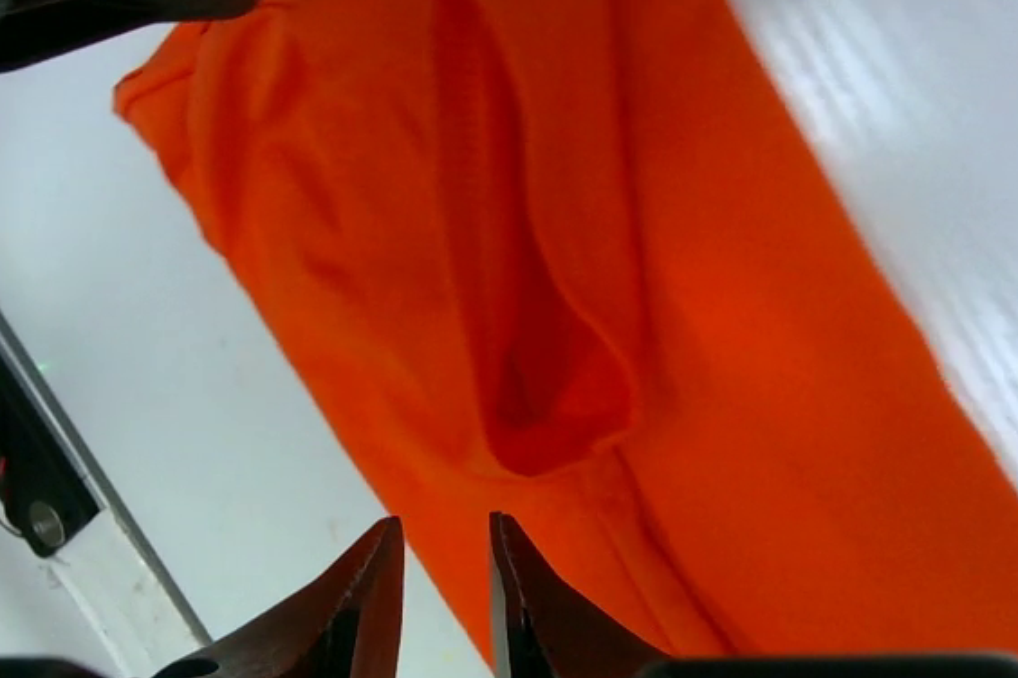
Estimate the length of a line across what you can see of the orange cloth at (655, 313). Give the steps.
True size ≈ 19.4 cm
Opposite edges: (381, 497), (832, 195)
Apparent size = √((832 - 381)² + (497 - 195)²) = 543 px
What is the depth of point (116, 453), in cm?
38.9
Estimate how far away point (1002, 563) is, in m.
0.206
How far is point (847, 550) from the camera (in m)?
0.225
